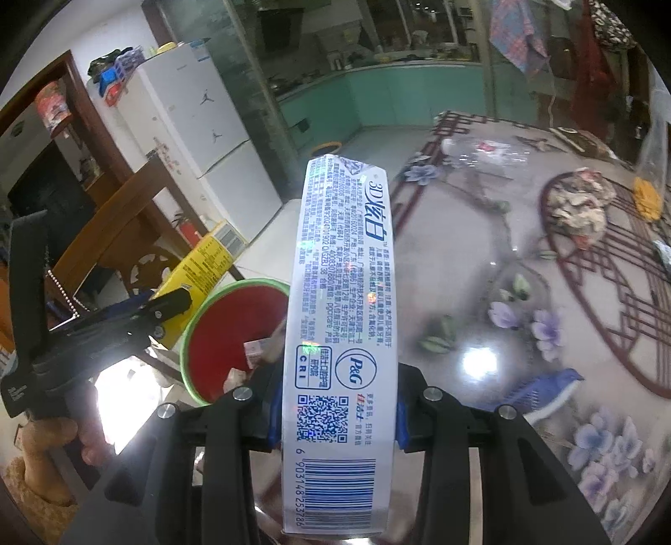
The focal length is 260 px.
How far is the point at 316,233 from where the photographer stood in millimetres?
95

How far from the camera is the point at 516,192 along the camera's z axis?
302 millimetres

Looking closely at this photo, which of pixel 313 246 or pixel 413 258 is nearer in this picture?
pixel 313 246

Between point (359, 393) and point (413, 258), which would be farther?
point (413, 258)

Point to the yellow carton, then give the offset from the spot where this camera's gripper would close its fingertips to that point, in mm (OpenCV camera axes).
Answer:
[201, 268], offset (-119, -49, 75)

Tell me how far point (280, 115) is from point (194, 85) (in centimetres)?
62.0

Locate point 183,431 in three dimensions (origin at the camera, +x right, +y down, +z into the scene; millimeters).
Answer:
(-49, 47, 61)

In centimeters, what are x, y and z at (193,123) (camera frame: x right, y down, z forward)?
(-81.8, -91.2, 109.5)

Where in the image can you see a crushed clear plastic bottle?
[486,154]

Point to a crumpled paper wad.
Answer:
(583, 206)

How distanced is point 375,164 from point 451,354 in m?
2.072

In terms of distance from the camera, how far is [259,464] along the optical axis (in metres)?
0.180

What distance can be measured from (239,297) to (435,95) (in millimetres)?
2579

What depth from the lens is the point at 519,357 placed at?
17.9 cm

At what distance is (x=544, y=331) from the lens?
0.597 ft

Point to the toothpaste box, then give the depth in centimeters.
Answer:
(339, 302), 8.8 centimeters

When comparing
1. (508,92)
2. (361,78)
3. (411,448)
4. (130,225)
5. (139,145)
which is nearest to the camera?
(411,448)

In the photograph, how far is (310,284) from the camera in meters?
0.089

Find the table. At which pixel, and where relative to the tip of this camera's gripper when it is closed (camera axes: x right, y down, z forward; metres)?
(482, 327), offset (0.134, 0.005, 0.080)

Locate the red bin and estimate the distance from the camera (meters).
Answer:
[226,330], 0.491 meters

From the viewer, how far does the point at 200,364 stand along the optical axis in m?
0.419

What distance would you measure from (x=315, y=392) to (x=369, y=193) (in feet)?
0.261

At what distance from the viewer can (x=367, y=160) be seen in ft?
6.754
